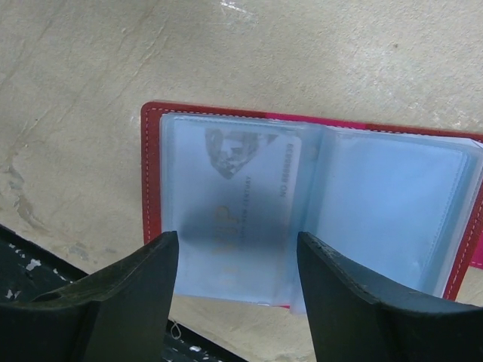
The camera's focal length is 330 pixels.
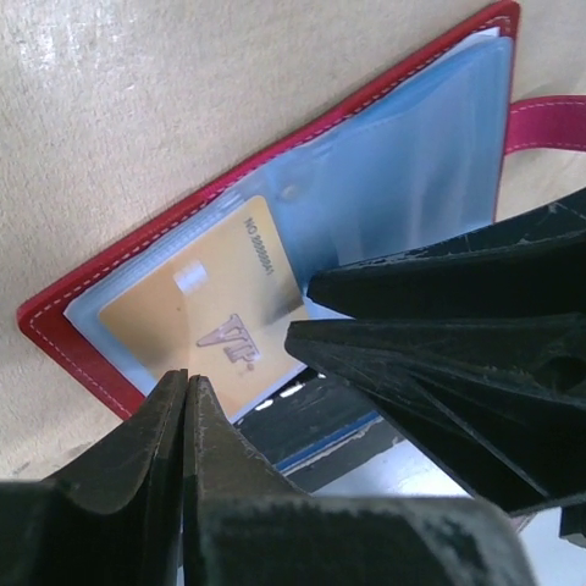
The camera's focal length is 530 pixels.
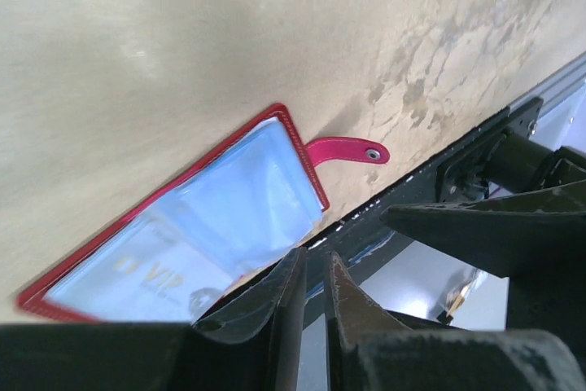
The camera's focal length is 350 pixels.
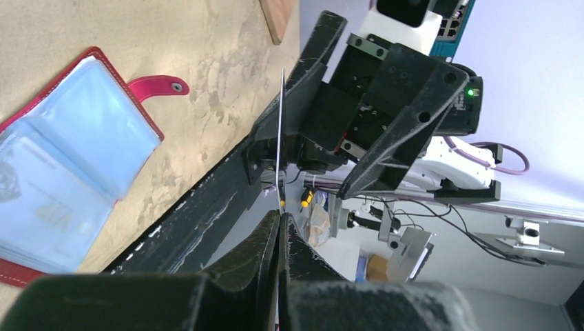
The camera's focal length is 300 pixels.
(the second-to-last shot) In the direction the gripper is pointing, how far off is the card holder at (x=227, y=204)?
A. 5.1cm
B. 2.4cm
A. 5.1cm
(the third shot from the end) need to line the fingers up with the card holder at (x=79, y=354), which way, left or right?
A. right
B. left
B. left
